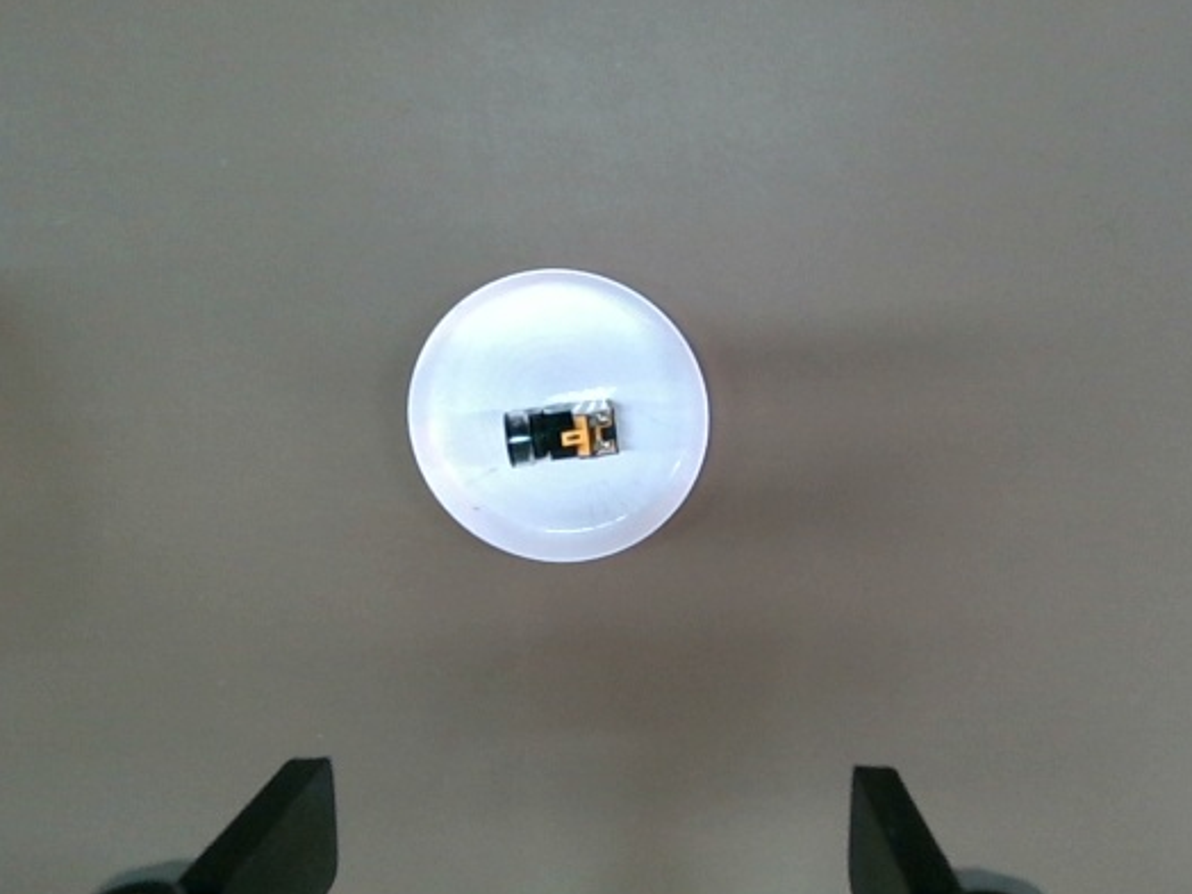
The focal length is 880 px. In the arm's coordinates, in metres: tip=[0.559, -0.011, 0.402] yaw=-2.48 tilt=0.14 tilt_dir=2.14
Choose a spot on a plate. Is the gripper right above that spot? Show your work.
Plate: pixel (553, 330)
Going straight down, the gripper lands at: (642, 400)
Error right in the picture ≈ -0.053 m
Error up in the picture ≈ 0.044 m
Picture right, in the arm's axes = (cos(yaw), sin(yaw)) = (cos(-2.48), sin(-2.48)) = (-0.789, -0.614)
Picture up, in the arm's axes = (-sin(yaw), cos(yaw)) = (0.614, -0.789)
Move = error right · picture right + error up · picture up = -0.053 · (-0.789, -0.614) + 0.044 · (0.614, -0.789) = (0.069, -0.002) m
Target = tip + move = (0.559, -0.011) + (0.069, -0.002) = (0.628, -0.013) m
Distance to move = √(0.069² + (-0.002)²) = 0.069 m
Lined up (within 0.02 m)? 0.069 ≥ 0.02, so no
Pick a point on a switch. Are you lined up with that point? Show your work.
Switch: pixel (563, 435)
Going straight down, the gripper lands at: (642, 400)
Error right in the picture ≈ -0.047 m
Error up in the picture ≈ -0.014 m
Picture right, in the arm's axes = (cos(yaw), sin(yaw)) = (cos(-2.48), sin(-2.48)) = (-0.789, -0.614)
Picture up, in the arm's axes = (-sin(yaw), cos(yaw)) = (0.614, -0.789)
Move = error right · picture right + error up · picture up = -0.047 · (-0.789, -0.614) + (-0.014) · (0.614, -0.789) = (0.028, 0.040) m
Target = tip + move = (0.559, -0.011) + (0.028, 0.040) = (0.587, 0.029) m
Distance to move = √(0.028² + 0.040²) = 0.049 m
Lined up (within 0.02 m)? 0.049 ≥ 0.02, so no
